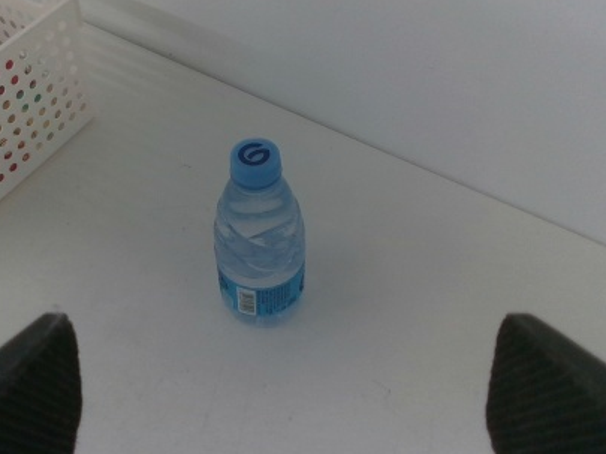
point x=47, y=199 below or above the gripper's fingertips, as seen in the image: above
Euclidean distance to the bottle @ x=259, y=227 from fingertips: 31 centimetres
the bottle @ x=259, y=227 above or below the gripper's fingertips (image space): above
